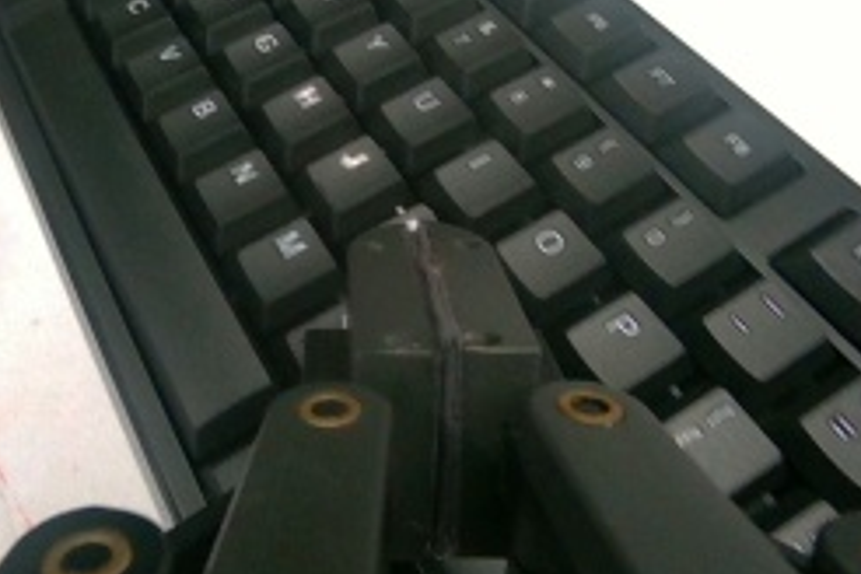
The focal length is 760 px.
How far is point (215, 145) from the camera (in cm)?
14.8
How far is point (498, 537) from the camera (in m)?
0.078
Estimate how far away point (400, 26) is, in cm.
16.4
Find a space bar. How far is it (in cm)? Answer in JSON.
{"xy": [208, 376], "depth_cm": 12.4}
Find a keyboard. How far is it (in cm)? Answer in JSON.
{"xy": [302, 47], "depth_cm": 16.6}
